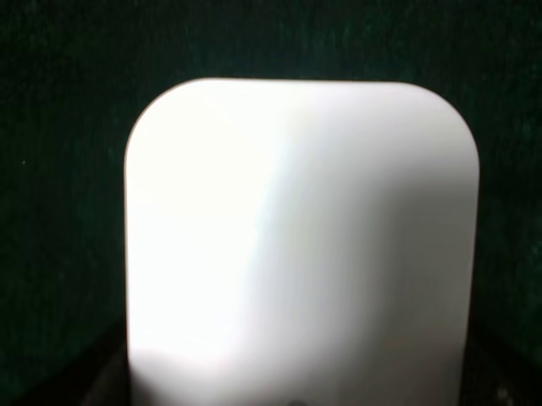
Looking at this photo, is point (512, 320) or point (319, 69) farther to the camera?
point (512, 320)

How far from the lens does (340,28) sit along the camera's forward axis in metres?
0.220

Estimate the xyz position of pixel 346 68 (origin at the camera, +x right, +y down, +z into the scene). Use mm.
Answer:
(33, -57, 224)

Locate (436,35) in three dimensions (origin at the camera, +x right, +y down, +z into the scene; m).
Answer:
(0.072, -0.071, 0.224)

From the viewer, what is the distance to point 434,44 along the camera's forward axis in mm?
225

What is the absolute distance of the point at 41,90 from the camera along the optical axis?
216mm

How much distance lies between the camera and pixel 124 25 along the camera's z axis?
0.212 metres

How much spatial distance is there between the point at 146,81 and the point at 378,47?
10.0 centimetres

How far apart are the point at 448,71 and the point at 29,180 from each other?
7.42 inches

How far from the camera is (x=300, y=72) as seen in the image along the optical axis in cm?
22.0

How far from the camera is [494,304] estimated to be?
0.265 m

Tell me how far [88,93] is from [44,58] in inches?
0.85

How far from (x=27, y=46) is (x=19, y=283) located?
104 millimetres

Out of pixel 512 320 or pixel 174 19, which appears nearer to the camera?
pixel 174 19

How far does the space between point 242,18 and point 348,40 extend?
0.046 meters

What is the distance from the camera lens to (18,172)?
0.222 meters

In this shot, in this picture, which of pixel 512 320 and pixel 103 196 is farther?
pixel 512 320

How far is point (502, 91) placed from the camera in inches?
9.24

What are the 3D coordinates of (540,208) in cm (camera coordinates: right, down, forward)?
(13.2, 0.4, 25.4)

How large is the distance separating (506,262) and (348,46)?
134 millimetres

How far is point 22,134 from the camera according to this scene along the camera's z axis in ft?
0.718
